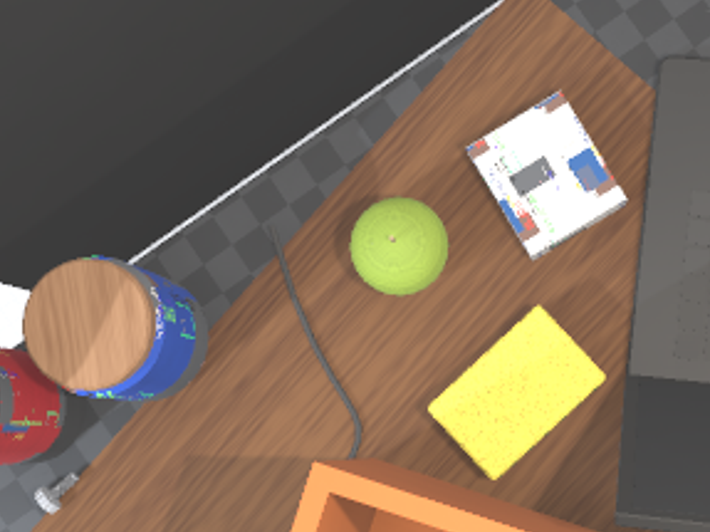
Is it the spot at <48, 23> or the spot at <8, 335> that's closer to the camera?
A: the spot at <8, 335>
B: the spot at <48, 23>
B: the spot at <48, 23>
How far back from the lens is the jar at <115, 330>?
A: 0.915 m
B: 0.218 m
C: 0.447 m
A: 0.915 m
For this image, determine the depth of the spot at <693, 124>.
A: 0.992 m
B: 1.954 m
A: 0.992 m
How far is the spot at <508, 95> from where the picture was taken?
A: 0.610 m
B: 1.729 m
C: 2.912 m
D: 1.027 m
D: 1.027 m
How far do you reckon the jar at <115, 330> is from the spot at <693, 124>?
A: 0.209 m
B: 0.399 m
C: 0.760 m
B: 0.399 m
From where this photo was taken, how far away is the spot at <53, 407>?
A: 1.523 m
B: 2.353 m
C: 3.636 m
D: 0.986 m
D: 0.986 m
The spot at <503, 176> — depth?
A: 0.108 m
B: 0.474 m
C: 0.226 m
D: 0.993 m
D: 0.993 m
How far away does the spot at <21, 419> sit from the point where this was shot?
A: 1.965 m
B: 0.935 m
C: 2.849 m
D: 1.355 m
B: 0.935 m
